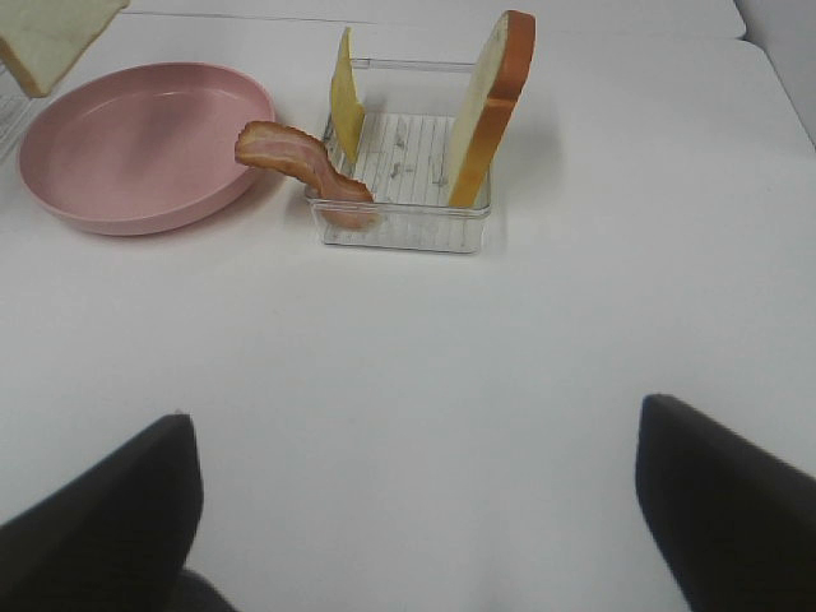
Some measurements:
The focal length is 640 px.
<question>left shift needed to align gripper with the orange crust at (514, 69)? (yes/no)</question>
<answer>No</answer>
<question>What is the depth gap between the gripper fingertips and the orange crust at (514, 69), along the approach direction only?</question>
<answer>32 centimeters</answer>
